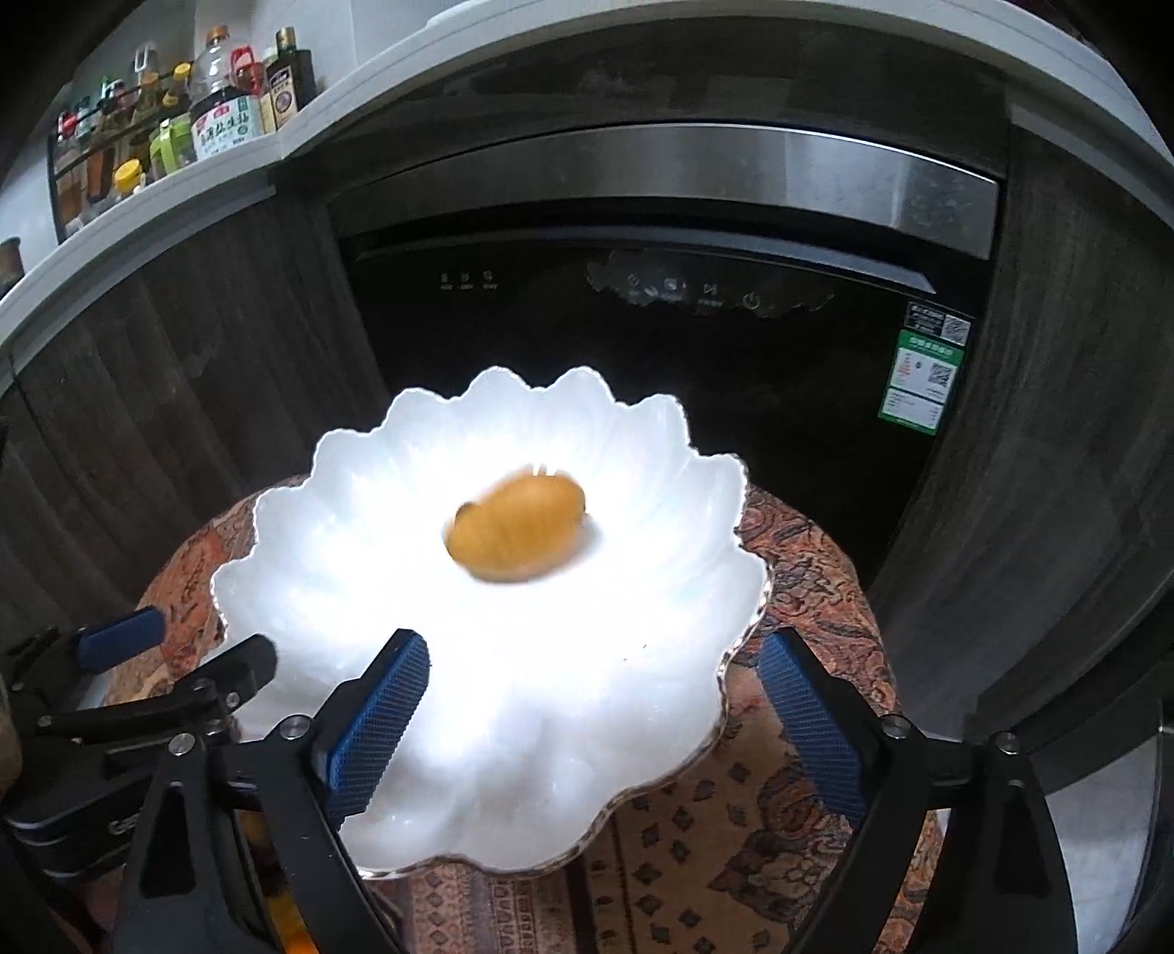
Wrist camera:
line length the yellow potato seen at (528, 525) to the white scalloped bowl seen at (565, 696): 9 cm
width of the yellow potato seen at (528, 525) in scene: 5 cm
